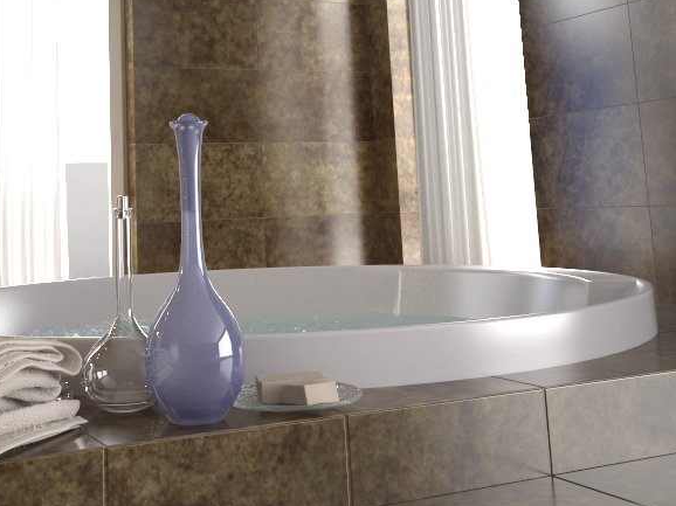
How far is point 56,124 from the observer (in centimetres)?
435

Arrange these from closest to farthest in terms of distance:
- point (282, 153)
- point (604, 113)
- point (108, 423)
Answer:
point (108, 423), point (604, 113), point (282, 153)

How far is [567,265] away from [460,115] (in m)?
0.84

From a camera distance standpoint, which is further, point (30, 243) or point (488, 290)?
point (30, 243)

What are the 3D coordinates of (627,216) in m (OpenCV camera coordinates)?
(1.02, -0.14, 3.73)

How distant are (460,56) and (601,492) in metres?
3.14

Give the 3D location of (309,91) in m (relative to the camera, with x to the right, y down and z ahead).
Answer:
(-0.14, -0.79, 5.00)

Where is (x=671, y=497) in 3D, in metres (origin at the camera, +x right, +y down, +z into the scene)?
(0.44, 0.31, 1.49)

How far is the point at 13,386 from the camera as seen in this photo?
1.24 m

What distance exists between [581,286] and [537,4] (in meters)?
1.86

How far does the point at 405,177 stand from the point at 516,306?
225 centimetres

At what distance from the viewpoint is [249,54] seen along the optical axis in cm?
484

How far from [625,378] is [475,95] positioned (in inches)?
111

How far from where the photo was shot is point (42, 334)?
2.79 m

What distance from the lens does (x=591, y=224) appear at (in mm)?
3889

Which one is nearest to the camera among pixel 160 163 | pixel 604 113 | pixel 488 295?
pixel 488 295

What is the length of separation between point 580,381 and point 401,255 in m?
3.40

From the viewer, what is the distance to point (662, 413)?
171 cm

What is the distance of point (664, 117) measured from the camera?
11.6 ft

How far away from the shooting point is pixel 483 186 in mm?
4382

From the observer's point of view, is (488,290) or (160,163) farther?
(160,163)

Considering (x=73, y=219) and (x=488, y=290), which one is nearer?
(x=488, y=290)

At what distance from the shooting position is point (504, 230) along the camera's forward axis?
506 cm
